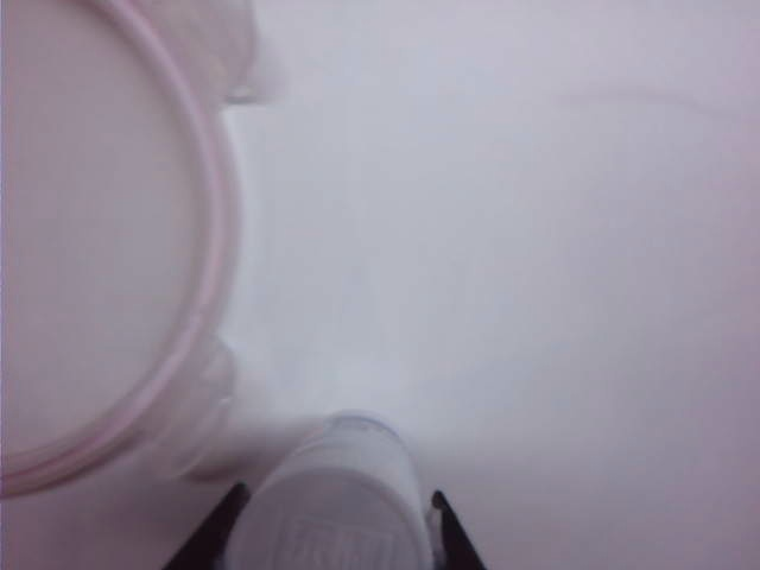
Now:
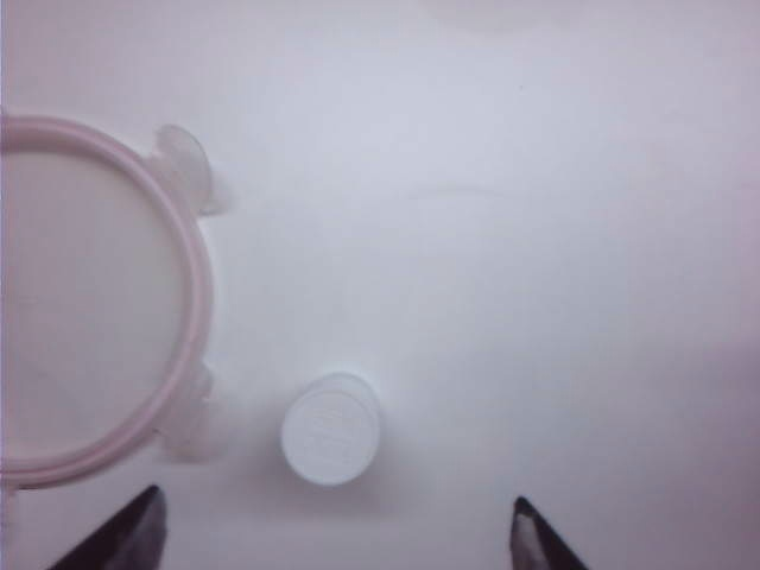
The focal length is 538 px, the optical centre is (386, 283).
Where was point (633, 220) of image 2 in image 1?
out of view
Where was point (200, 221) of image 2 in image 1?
[227, 112]
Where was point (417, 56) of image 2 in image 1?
out of view
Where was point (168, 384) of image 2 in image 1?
[164, 367]
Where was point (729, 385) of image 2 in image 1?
out of view
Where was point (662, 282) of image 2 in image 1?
out of view
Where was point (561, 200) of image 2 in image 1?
out of view
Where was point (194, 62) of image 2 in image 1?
out of view
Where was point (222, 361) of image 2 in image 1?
[250, 340]
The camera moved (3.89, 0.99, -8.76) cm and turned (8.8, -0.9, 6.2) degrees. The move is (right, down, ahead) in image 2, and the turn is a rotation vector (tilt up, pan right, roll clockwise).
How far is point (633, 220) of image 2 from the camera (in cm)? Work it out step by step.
In image 1: out of view, so can't triangulate
Depth by eye ≈ 24.7 cm
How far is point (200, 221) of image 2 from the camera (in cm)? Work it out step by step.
In image 1: (227, 112)
Lens distortion: small
Without the rotation = (227, 112) rotated by (-8.8, 0.9, -6.2) degrees = (229, 217)
Parallax in x = 229 - 200 = 29 px
Pixels from centre = 229 - 386 = -157 px
Depth = (focal length · move right - pixels from centre · move ahead) / parallax = (538 · 3.89 - (-157) · (-8.76)) / 29 = (2092.82 - 1375.32) / 29 = 717.5 / 29 = 24.7 cm
